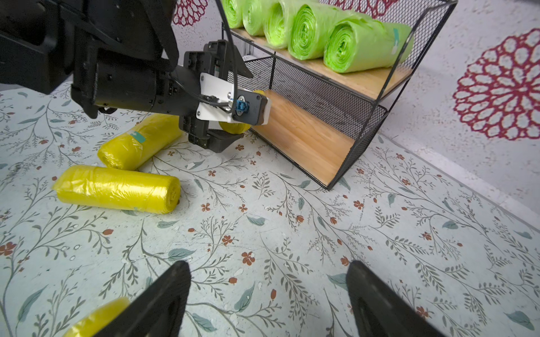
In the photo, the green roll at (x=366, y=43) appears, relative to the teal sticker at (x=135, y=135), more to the right.
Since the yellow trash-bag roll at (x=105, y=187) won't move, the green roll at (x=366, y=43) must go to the left in the image to meet it.
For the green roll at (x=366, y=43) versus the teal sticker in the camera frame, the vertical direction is up.
